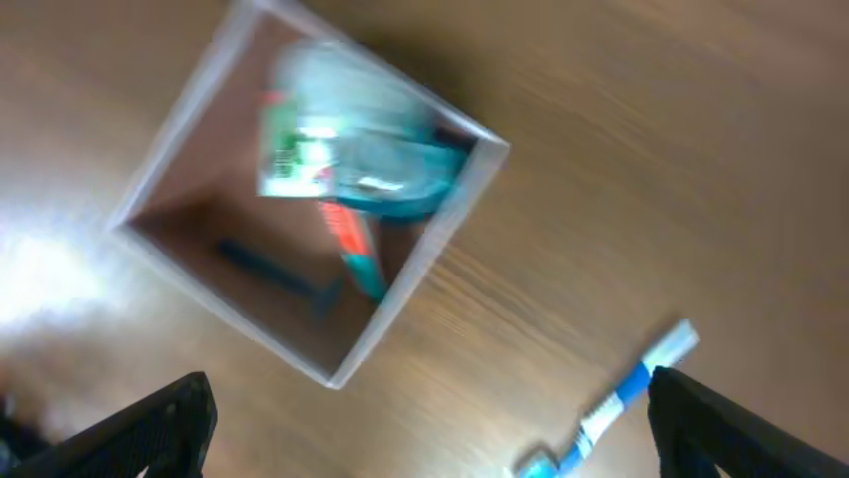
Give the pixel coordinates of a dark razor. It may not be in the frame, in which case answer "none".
(287, 274)

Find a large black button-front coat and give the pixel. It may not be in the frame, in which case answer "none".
none

